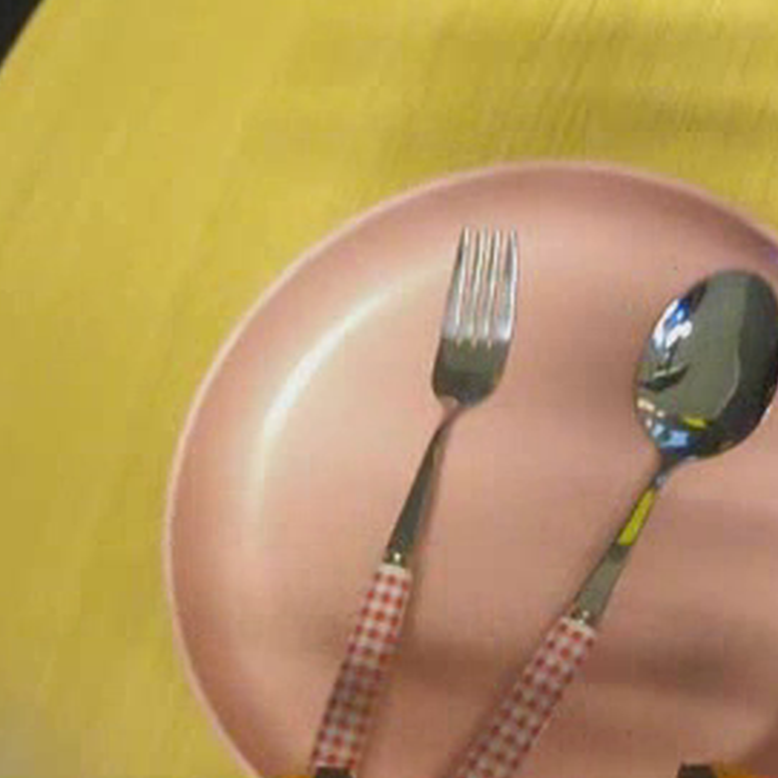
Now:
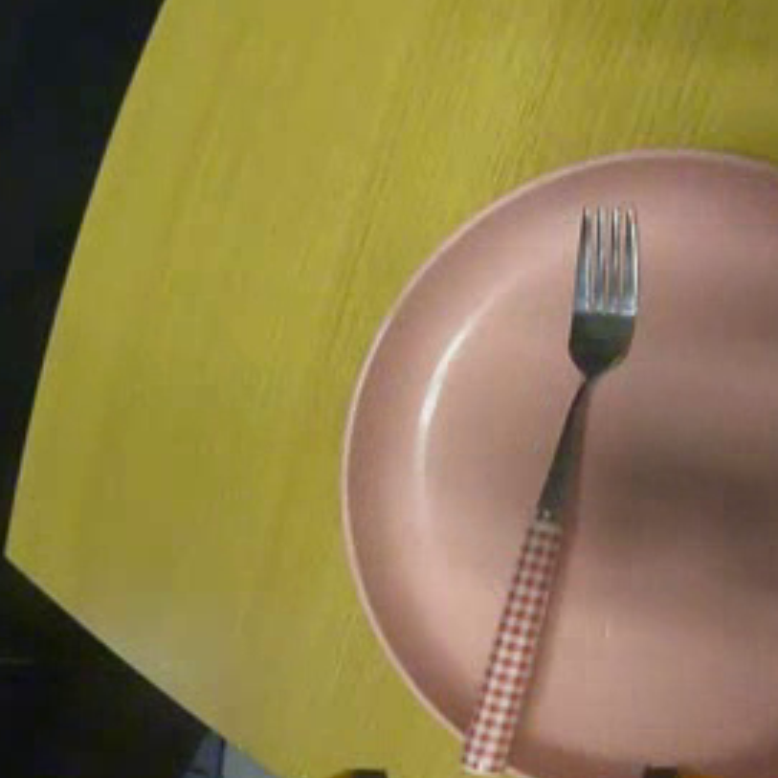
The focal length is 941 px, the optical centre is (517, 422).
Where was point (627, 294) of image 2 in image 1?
[502, 314]
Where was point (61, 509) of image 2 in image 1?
out of view
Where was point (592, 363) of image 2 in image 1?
[457, 395]
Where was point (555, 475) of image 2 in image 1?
[406, 522]
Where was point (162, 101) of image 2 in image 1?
[4, 132]
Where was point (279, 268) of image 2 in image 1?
[108, 303]
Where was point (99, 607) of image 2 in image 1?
out of view
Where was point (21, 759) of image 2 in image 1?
out of view
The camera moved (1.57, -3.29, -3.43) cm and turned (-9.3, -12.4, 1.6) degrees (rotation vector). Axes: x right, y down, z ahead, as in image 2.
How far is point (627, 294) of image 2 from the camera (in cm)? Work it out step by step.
Match in image 1: (502, 314)
Lens distortion: too large to triangulate
Estimated depth: about 30.8 cm
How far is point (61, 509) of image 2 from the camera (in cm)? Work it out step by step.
Match in image 1: out of view, so can't triangulate
Estimated depth: about 49.1 cm
